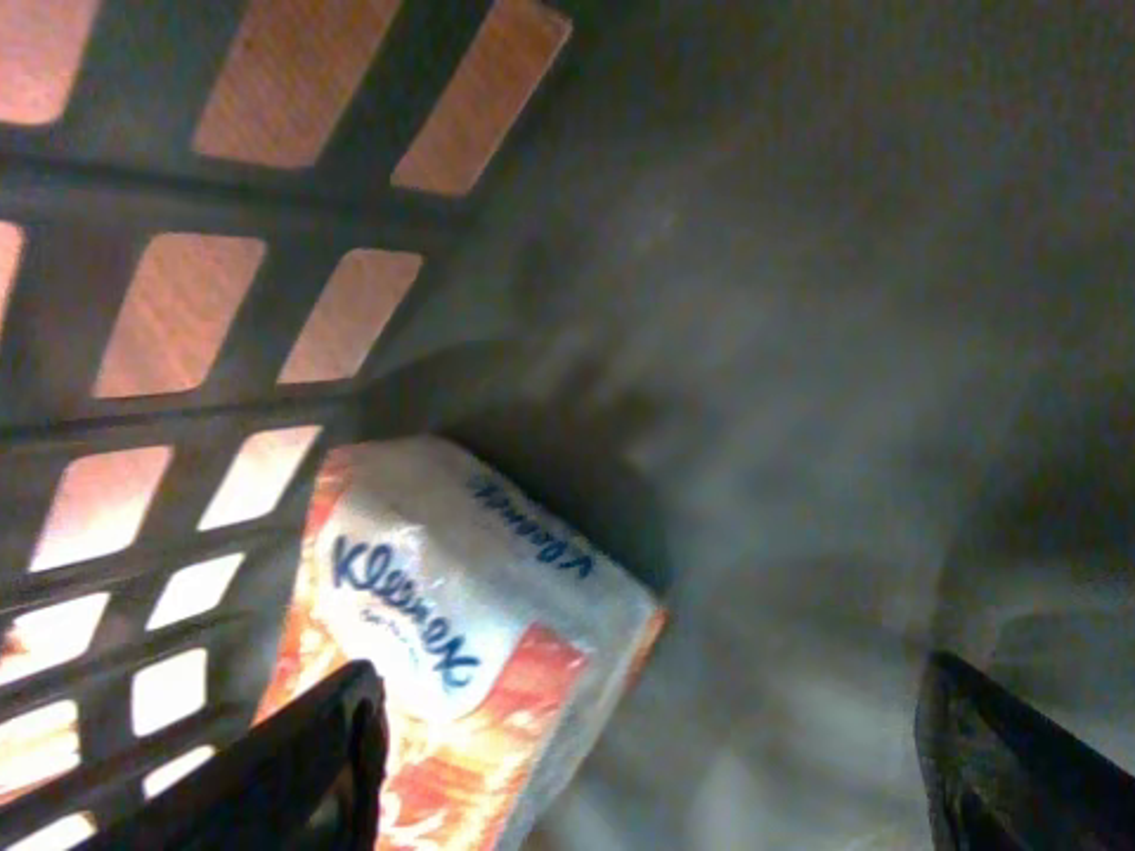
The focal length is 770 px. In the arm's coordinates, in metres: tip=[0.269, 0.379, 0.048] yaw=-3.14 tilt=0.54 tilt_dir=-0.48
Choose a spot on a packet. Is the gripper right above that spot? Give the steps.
Packet: at (452, 589)
Going straight down, the gripper lands at: (723, 625)
Offset right in the image ≈ -0.030 m
Offset up in the image ≈ 0.009 m
Image right, in the arm's axes = (cos(yaw), sin(yaw)) = (cos(-3.14), sin(-3.14)) = (-1.000, -0.002)
Image up, in the arm's axes = (-sin(yaw), cos(yaw)) = (0.002, -1.000)
Move = offset right · image right + offset up · image up = -0.030 · (-1.000, -0.002) + 0.009 · (0.002, -1.000) = (0.030, -0.009) m
Target = tip + move = (0.269, 0.379) + (0.030, -0.009) = (0.299, 0.370) m
Length of the move = √(0.030² + (-0.009)²) = 0.031 m
Lined up (within 0.02 m)? 0.031 ≥ 0.02, so no
